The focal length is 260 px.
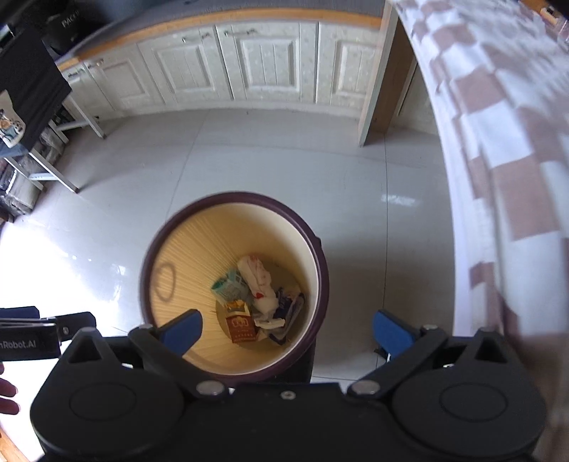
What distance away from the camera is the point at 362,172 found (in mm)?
922

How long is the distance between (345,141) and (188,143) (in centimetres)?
64.9

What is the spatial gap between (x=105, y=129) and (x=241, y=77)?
0.858 m

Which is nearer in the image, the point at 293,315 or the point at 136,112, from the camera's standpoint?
the point at 293,315

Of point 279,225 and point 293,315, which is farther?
point 293,315

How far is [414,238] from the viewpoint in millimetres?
838

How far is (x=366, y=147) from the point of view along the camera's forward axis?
3.139ft

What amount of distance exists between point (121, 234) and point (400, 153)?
1.150 m

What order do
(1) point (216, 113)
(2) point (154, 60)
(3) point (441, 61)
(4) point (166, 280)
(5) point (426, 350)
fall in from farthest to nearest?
1. (1) point (216, 113)
2. (2) point (154, 60)
3. (4) point (166, 280)
4. (3) point (441, 61)
5. (5) point (426, 350)

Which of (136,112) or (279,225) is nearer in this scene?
(279,225)

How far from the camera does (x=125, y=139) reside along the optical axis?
3.433 ft

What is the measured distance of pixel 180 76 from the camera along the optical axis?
85.9 centimetres

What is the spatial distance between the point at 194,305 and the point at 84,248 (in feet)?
2.752

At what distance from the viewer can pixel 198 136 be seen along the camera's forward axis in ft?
3.317

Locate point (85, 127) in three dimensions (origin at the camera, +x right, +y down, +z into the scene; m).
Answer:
(-1.243, -0.729, 1.122)

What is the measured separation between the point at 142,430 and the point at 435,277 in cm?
92.0

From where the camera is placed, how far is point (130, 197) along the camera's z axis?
938 mm

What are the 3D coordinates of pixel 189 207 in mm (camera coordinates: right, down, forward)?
(-138, -55, 344)

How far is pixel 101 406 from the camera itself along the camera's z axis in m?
0.040

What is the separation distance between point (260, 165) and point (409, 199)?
56.2cm

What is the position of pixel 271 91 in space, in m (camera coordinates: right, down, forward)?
(-0.076, -0.625, 0.926)

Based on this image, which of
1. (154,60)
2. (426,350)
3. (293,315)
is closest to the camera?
(426,350)

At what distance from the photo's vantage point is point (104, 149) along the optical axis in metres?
1.041
